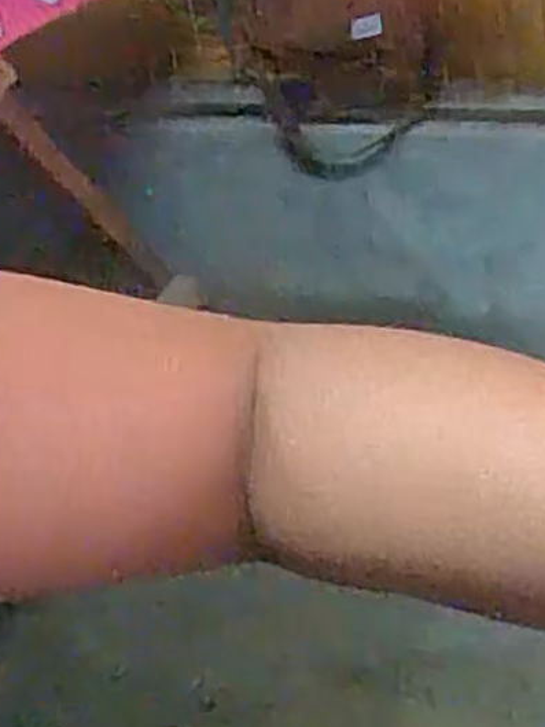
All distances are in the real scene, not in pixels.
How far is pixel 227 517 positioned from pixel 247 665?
4.062 ft

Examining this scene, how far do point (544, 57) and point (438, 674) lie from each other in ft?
3.326

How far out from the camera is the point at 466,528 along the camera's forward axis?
0.837ft

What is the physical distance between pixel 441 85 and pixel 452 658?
904 millimetres

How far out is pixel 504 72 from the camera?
176.2 centimetres

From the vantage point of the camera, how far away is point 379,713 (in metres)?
1.426

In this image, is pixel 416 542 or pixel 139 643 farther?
pixel 139 643

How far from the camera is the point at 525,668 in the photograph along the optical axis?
1.409 metres

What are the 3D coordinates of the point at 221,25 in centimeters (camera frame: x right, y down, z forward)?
(-8.6, -58.2, 177.6)

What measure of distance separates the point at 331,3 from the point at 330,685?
41.41 inches

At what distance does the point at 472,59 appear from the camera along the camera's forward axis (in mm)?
1773

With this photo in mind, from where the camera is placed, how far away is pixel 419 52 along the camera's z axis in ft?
5.723

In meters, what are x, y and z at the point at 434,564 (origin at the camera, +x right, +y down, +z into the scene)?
(0.041, 0.049, 0.260)

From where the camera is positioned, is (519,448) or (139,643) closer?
(519,448)

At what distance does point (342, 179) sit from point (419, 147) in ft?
0.543

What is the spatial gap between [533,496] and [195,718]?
128.3 cm

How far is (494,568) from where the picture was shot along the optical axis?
9.73 inches

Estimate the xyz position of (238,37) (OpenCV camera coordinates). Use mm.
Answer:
(-58, -561, 1774)

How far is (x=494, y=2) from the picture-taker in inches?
66.08

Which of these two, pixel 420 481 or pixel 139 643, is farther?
pixel 139 643

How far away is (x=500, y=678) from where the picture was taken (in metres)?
1.421
